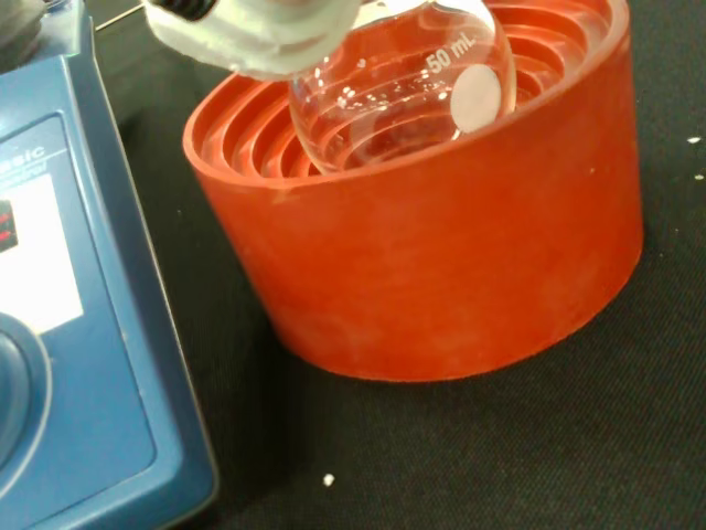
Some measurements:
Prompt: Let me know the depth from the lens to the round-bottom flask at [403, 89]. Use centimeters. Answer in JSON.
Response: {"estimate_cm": 13.1}

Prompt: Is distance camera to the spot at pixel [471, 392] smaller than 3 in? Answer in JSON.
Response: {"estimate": false}

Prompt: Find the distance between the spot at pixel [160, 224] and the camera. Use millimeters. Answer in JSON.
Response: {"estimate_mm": 221}

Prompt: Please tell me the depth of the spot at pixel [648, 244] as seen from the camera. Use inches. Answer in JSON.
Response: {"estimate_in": 5.8}

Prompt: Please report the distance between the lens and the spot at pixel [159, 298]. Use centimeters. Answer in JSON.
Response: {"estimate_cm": 13.2}

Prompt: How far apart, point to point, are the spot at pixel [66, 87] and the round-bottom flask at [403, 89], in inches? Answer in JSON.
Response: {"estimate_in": 3.3}

